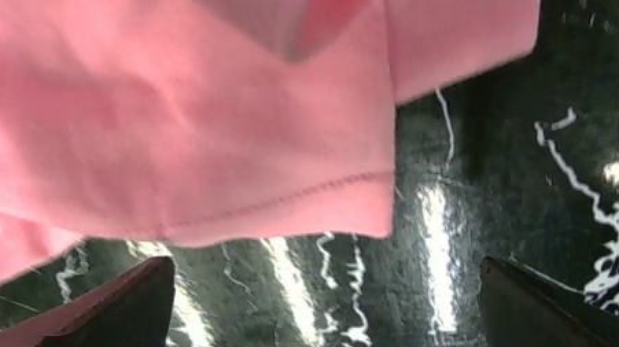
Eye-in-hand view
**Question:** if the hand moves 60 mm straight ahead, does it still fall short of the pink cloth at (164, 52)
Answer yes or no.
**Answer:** no

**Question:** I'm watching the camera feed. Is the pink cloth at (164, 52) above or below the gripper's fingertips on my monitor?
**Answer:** above

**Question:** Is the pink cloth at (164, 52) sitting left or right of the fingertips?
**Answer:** left

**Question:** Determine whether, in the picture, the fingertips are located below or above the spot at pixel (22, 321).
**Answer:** above

